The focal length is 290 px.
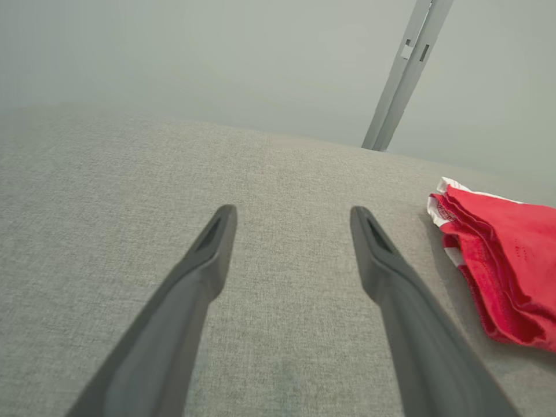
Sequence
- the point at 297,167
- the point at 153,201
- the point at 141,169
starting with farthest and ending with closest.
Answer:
1. the point at 297,167
2. the point at 141,169
3. the point at 153,201

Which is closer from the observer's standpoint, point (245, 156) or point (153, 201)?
point (153, 201)

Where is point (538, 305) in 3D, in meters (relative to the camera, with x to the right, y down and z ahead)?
(0.161, 0.060, 0.167)

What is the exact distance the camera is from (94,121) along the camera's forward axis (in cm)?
34.3

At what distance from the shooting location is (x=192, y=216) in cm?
23.3

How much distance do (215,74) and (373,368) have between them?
642 mm

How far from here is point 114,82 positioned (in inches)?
25.26

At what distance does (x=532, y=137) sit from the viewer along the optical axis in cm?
70.7

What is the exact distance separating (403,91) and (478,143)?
0.27 metres

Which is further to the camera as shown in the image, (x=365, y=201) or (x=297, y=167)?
(x=297, y=167)

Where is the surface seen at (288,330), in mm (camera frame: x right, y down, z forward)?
(6, 75, 175)

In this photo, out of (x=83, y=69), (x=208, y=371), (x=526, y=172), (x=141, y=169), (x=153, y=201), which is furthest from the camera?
(x=526, y=172)

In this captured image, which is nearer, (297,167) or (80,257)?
(80,257)

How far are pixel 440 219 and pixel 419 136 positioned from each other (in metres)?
0.55

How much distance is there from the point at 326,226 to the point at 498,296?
0.430ft

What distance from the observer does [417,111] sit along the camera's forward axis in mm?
678

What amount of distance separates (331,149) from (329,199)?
140mm

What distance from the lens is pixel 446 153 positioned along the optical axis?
2.444 ft

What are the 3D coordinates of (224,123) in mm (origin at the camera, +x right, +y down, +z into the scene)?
(-133, -215, 698)

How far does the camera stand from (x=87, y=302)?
167 millimetres

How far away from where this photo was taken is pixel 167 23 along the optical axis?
0.57 m

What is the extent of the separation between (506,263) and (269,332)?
0.17m

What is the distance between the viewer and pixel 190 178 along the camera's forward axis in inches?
10.75
